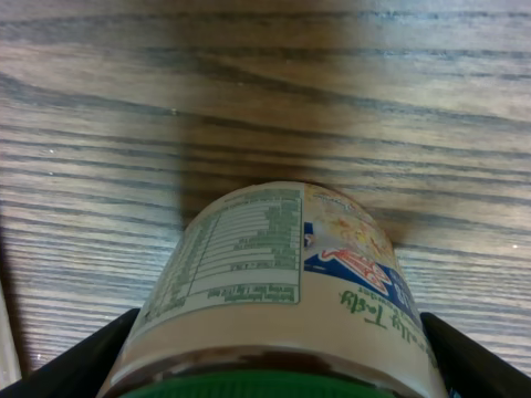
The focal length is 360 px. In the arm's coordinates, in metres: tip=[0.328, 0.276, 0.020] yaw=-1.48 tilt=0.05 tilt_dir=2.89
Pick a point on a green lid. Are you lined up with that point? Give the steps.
Green lid: at (240, 380)
Going straight down, the gripper lands at: (284, 270)
Offset right in the image ≈ -0.006 m
Offset up in the image ≈ 0.025 m, ignoring height (the point only appears below the landing spot because of the viewpoint)
Image right, in the arm's axes = (cos(yaw), sin(yaw)) = (cos(-1.48), sin(-1.48)) = (0.091, -0.996)
Image up, in the arm's axes = (-sin(yaw), cos(yaw)) = (0.996, 0.091)
Move = offset right · image right + offset up · image up = -0.006 · (0.091, -0.996) + 0.025 · (0.996, 0.091) = (0.024, 0.008) m
Target = tip + move = (0.328, 0.276) + (0.024, 0.008) = (0.352, 0.284) m
Distance to move = √(0.024² + 0.008²) = 0.025 m
Lined up (within 0.02 m)? 0.025 ≥ 0.02, so no
